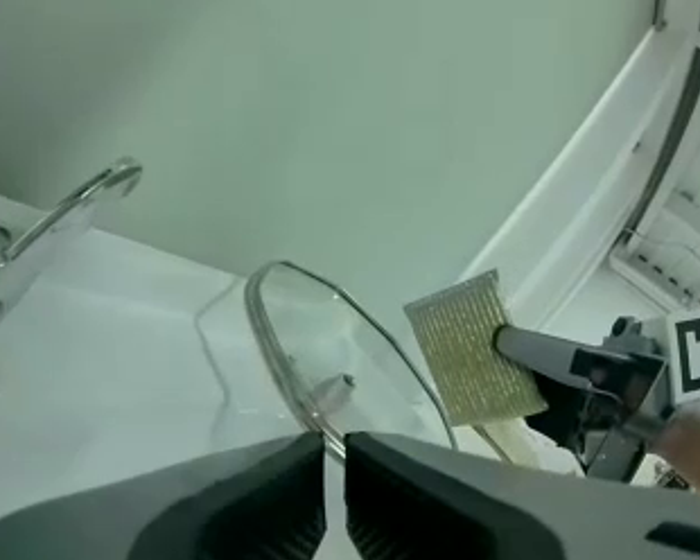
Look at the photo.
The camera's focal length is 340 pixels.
**What distance separates pixel (294, 161) from the camera?
A) 71.2 centimetres B) 44.3 centimetres**
B

**Estimate how far from the lens the lid at (326, 342) is.
A) 152.5 centimetres B) 46.4 centimetres C) 69.0 centimetres D) 102.6 centimetres**
B

**checking depth order, pixel (601, 23) or pixel (208, 73) nearer the camera?
A) pixel (601, 23) B) pixel (208, 73)**
B

**Say which is nearer to the lens: pixel (217, 64) or pixel (534, 172).
A) pixel (534, 172) B) pixel (217, 64)**
B

